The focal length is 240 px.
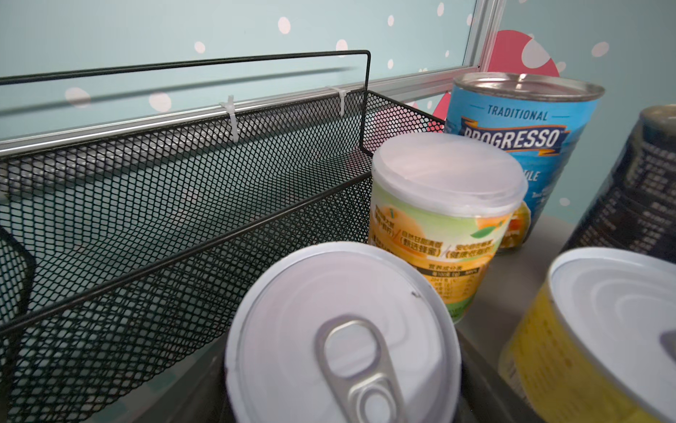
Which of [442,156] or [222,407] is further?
[442,156]

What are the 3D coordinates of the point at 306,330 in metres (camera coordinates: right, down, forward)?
(-0.011, 0.037, 0.083)

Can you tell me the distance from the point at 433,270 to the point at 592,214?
4.25 inches

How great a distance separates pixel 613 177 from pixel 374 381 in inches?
6.48

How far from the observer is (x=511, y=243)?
0.601ft

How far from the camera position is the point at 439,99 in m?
0.493

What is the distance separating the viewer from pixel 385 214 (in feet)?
0.409

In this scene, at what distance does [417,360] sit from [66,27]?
1.022ft

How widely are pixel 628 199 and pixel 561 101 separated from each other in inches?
2.21

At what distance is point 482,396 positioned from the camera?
0.217ft

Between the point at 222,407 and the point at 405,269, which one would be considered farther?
the point at 405,269

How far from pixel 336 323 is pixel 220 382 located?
1.52 inches

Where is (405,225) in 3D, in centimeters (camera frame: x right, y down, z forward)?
(3.2, 0.6, 11.6)

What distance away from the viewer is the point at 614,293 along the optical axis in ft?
0.300

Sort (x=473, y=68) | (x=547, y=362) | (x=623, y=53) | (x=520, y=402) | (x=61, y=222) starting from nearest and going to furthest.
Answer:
(x=520, y=402)
(x=547, y=362)
(x=61, y=222)
(x=623, y=53)
(x=473, y=68)

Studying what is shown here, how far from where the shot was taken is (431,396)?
0.071 m

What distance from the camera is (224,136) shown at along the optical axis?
25.1 cm

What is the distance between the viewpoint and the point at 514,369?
0.113 metres

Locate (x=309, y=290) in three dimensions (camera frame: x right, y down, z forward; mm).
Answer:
(-11, 28, 95)

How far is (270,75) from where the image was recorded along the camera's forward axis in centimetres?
28.4

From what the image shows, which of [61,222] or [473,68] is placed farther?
[473,68]

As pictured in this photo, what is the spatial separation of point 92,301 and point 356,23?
372 millimetres

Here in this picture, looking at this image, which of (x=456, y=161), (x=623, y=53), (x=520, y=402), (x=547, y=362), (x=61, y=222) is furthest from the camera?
(x=623, y=53)
